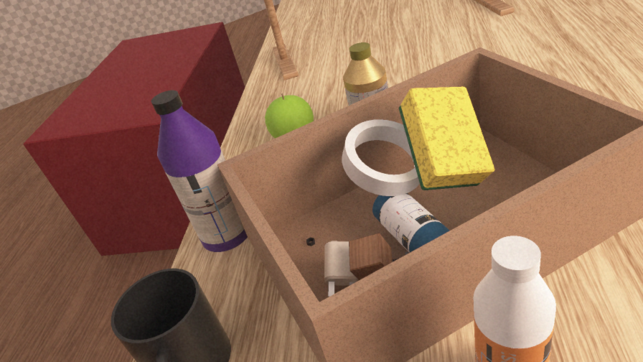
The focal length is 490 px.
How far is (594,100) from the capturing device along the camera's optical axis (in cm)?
51.2

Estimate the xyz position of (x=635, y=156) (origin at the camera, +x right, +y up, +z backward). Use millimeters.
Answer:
(295, 23, -463)

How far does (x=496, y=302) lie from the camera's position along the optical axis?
0.334 m

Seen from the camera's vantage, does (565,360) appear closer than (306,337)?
Yes

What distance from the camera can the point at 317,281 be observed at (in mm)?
554

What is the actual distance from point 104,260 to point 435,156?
1.773m

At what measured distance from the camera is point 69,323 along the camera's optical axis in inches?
67.78

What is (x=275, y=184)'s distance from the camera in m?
0.604

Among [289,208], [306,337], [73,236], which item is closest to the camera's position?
[306,337]

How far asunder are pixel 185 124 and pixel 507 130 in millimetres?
418

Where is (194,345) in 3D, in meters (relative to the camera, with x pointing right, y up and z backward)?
(-0.116, -0.150, -0.449)

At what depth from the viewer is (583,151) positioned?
1.824ft

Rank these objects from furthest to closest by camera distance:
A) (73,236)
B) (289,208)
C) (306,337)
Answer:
(73,236)
(289,208)
(306,337)

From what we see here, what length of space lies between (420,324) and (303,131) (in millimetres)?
262

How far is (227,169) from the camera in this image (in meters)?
0.555

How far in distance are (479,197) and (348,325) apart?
0.288 metres

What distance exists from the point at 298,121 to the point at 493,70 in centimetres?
28.7

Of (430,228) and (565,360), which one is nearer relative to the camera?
(565,360)

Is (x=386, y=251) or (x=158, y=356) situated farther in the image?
(x=386, y=251)

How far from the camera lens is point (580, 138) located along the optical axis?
0.552 meters

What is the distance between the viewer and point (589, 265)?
19.67 inches

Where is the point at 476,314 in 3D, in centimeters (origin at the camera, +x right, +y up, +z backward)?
(11.2, -9.7, -35.7)

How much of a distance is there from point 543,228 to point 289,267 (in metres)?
0.236
